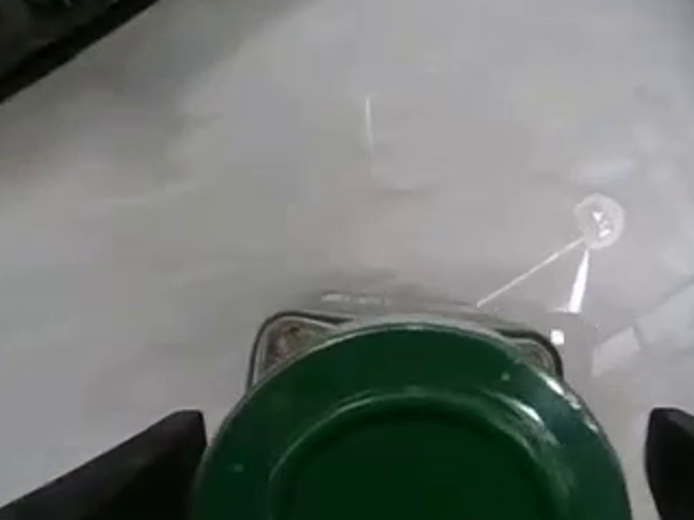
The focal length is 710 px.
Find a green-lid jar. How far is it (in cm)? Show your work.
Position in the image: (408, 512)
Edges: (191, 501), (627, 501)
Apparent size = 627 - 191 = 436 px
True size ~ 4.5 cm
Depth = focal length * true size / apparent size = 710 * 4.5 / 436 = 7.3 cm
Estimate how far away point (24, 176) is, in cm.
17.5
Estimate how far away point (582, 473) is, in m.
0.070
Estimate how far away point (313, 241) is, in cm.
17.6
